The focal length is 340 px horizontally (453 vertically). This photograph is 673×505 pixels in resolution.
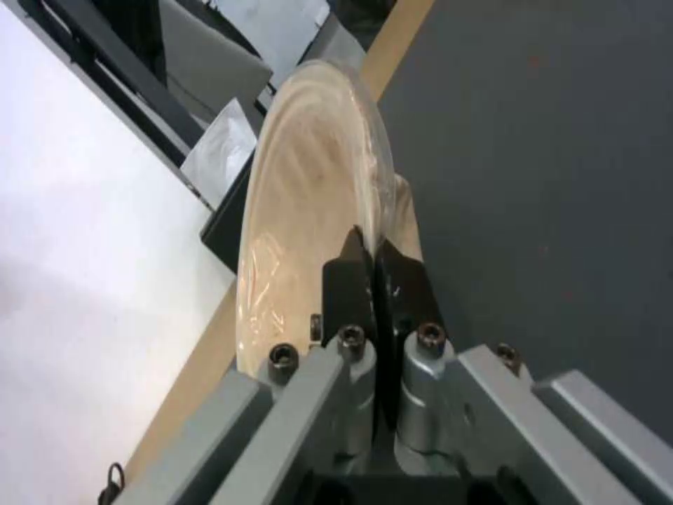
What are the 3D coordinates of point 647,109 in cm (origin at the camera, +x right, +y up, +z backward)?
(13.3, 4.6, -14.4)

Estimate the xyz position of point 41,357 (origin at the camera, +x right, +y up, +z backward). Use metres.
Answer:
(-0.489, -0.128, -0.558)

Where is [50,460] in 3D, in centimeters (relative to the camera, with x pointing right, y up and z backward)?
(-48.2, -26.2, -56.9)

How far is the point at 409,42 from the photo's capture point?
48.3 centimetres

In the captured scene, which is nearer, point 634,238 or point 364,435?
point 364,435

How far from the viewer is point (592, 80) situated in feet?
0.578

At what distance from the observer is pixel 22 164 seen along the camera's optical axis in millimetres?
537

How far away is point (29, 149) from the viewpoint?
0.540 metres

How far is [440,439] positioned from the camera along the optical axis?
9.3 cm

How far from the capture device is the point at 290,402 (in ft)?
0.245

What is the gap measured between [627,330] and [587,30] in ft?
0.507

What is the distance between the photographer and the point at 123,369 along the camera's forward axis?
23.78 inches

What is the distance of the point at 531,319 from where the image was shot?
13.9cm

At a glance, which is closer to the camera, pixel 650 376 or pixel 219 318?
pixel 650 376

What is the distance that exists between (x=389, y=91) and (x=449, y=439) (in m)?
0.405

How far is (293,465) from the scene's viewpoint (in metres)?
0.064

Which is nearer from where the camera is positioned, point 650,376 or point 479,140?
point 650,376

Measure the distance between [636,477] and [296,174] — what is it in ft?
0.591

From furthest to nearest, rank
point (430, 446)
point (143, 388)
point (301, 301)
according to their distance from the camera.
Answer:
1. point (143, 388)
2. point (301, 301)
3. point (430, 446)

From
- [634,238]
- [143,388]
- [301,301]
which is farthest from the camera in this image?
[143,388]

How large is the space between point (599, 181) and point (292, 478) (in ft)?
0.512

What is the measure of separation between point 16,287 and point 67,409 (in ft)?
0.564

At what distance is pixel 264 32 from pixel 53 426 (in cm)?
246.1
